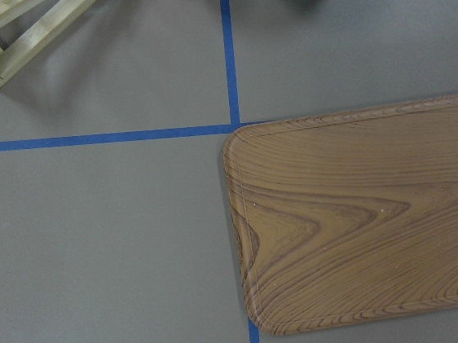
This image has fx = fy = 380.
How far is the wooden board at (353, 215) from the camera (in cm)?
38.7
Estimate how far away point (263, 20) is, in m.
0.416
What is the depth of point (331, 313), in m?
0.381
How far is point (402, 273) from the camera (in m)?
0.385
